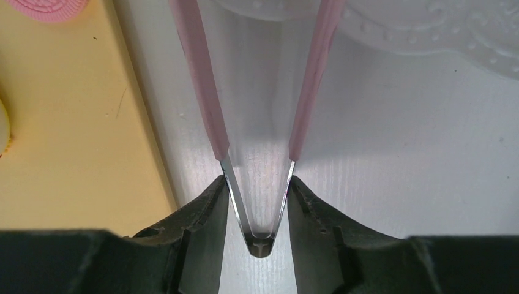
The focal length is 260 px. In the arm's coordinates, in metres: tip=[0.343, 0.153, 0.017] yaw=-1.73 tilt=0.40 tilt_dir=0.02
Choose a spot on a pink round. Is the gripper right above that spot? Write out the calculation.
Pink round: pixel (37, 11)
Where the gripper would land: (260, 168)
Error right in the picture ≈ -0.104 m
Error up in the picture ≈ 0.082 m
Picture right, in the arm's axes = (cos(yaw), sin(yaw)) = (cos(-1.73), sin(-1.73)) = (-0.159, -0.987)
Picture up, in the arm's axes = (-sin(yaw), cos(yaw)) = (0.987, -0.159)
Move = error right * picture right + error up * picture up = -0.104 * (-0.159, -0.987) + 0.082 * (0.987, -0.159) = (0.097, 0.090) m
Goal = tip + move = (0.343, 0.153) + (0.097, 0.090) = (0.440, 0.243) m
Distance to move = sqrt(0.097^2 + 0.090^2) = 0.132 m
Lined up (within 0.02 m)? 0.132 >= 0.02, so no
